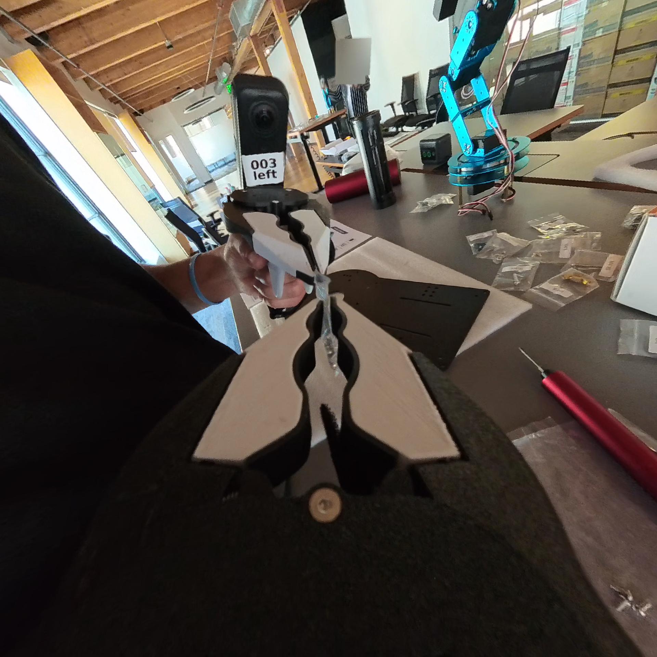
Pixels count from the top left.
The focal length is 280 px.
Q1. How far is the spot at (597, 129) from where the picture was taken?
A1. 1156 mm

Q2. Which of these two is further from the camera: the spot at (334, 434), the spot at (140, 191)?
A2. the spot at (140, 191)

Q3. Is the spot at (112, 287) nearer the camera than the spot at (362, 513), or is it the reverse?
A3. the spot at (362, 513)

Q4. please estimate depth for the spot at (656, 235)
A4. 213 mm

Q5. distance from camera to the spot at (553, 137)?
A5. 3207 mm

